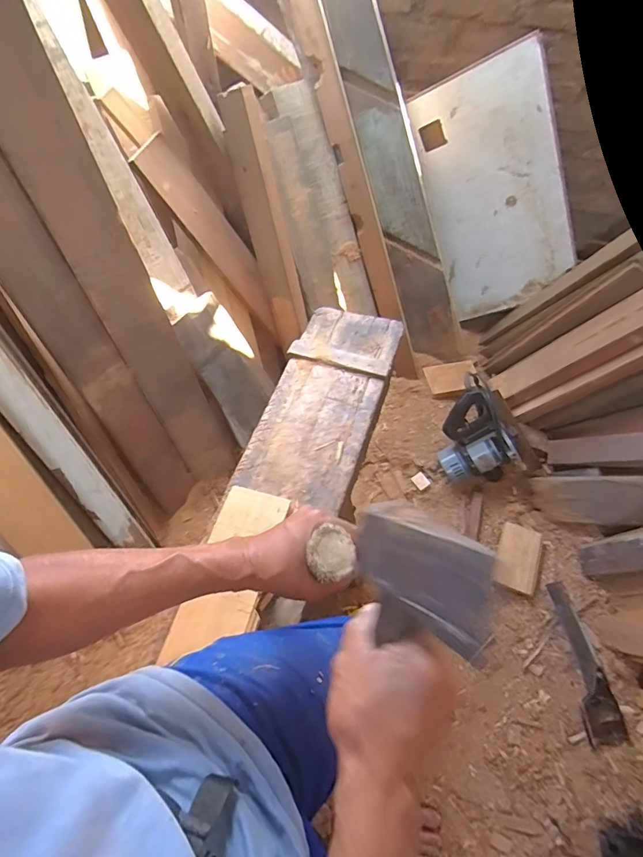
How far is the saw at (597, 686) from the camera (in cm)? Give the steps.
Edge pixels: (556, 581), (612, 745)
True span ≈ 41.4 cm
Span in pixels = √((612 - 556)² + (745 - 581)²) = 173 px
Focal length ≈ 460 px
Depth = focal length × true span / span in pixels = 460 × 41.4 / 173 = 110.1 cm
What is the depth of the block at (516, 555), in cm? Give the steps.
Edge pixels: (524, 527), (512, 591)
True span ≈ 17.2 cm
Span in pixels = √((524 - 512)² + (591 - 527)²) = 65 px
Depth = focal length × true span / span in pixels = 460 × 17.2 / 65 = 121.7 cm
